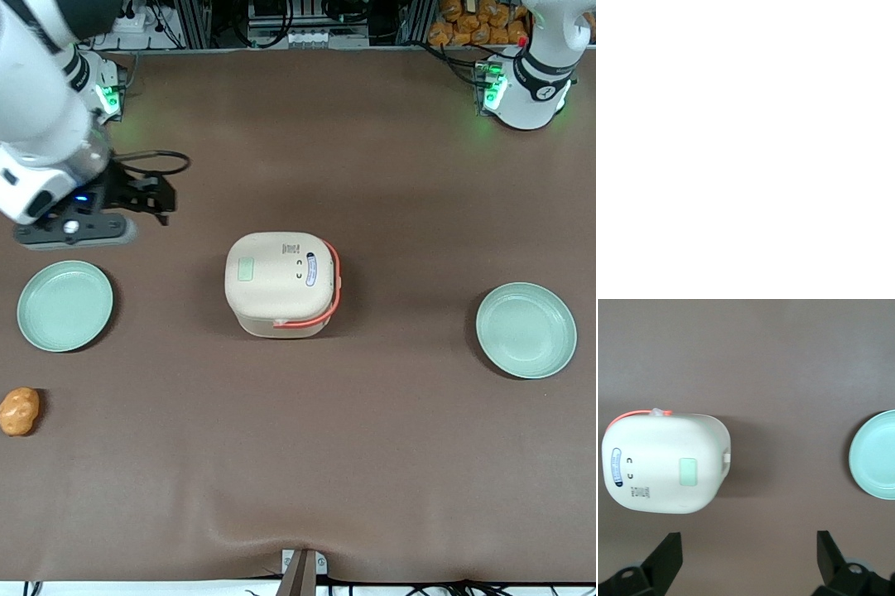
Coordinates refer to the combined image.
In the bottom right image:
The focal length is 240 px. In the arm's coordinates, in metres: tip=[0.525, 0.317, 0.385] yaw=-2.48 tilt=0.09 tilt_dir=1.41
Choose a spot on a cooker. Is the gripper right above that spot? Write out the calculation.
Cooker: pixel (665, 463)
Spot straight below the gripper: (774, 438)
Gap right in the image ≈ -0.161 m
Gap up in the image ≈ -0.009 m
Image right, in the arm's axes = (cos(yaw), sin(yaw)) = (cos(-2.48), sin(-2.48)) = (-0.789, -0.614)
Image up, in the arm's axes = (-sin(yaw), cos(yaw)) = (0.614, -0.789)
Move = gap right × image right + gap up × image up = -0.161 × (-0.789, -0.614) + (-0.009) × (0.614, -0.789) = (0.122, 0.106) m
New position = tip + move = (0.525, 0.317) + (0.122, 0.106) = (0.647, 0.423) m
Length of the move = √(0.122² + 0.106²) = 0.162 m
Lined up (within 0.02 m)? 0.162 ≥ 0.02, so no
